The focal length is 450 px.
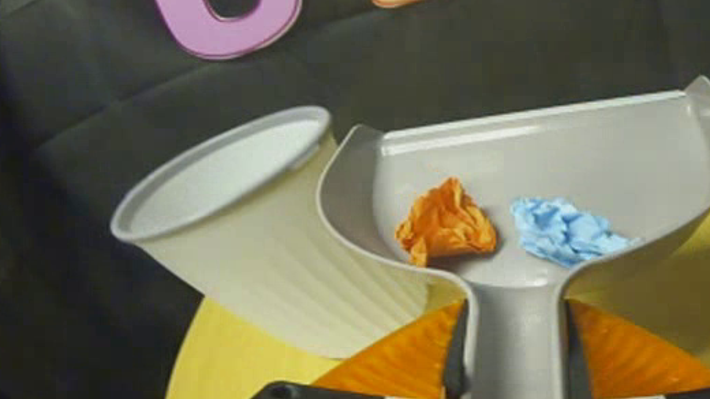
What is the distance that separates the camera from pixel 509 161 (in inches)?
8.60

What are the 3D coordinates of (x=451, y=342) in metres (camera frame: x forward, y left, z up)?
(0.117, -0.024, -0.046)

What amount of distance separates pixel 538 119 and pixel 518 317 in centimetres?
14.0

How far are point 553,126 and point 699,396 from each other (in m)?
0.19

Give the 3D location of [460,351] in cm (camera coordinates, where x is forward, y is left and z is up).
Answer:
(11.2, -2.6, -4.8)

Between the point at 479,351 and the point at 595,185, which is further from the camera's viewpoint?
the point at 595,185

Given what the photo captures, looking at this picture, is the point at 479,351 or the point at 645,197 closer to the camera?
the point at 479,351

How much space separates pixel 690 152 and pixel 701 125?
0.02m

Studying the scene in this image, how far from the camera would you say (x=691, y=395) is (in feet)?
0.20

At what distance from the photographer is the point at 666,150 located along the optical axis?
0.17 meters

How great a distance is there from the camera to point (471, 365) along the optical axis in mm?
109

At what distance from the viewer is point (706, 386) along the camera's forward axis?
6.9 centimetres

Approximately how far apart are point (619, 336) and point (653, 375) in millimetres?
22

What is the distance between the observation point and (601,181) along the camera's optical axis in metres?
0.19

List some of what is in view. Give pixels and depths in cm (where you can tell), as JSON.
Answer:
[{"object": "orange paper wad", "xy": [445, 222]}, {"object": "blue paper wad", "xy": [564, 230]}, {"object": "grey dustpan", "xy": [593, 161], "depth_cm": 19.4}, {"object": "white ribbed bin", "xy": [251, 222]}]

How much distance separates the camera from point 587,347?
0.10 metres

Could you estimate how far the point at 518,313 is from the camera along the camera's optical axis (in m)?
0.13
